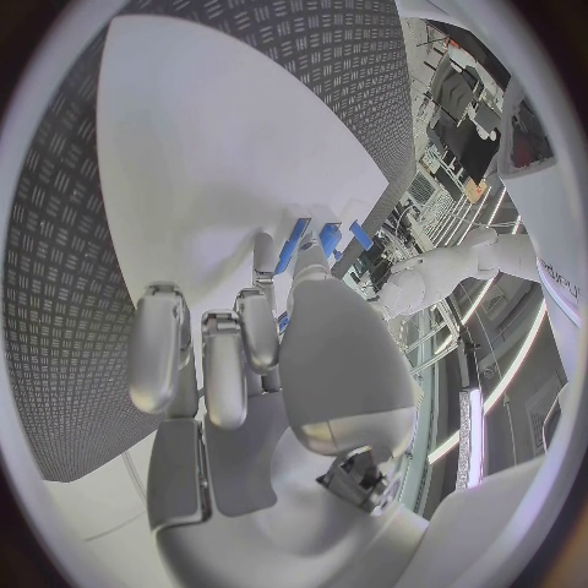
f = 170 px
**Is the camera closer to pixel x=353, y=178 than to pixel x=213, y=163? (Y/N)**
N

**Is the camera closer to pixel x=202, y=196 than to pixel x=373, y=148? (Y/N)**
Y

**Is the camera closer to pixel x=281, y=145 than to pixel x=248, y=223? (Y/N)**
Y

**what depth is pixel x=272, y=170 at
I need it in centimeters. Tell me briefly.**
Looks like 8.9 cm.

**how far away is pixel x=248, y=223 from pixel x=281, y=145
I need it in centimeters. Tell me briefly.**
About 4.5 cm, straight-line.

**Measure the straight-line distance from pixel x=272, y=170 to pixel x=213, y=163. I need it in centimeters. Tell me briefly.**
Approximately 3.8 cm.

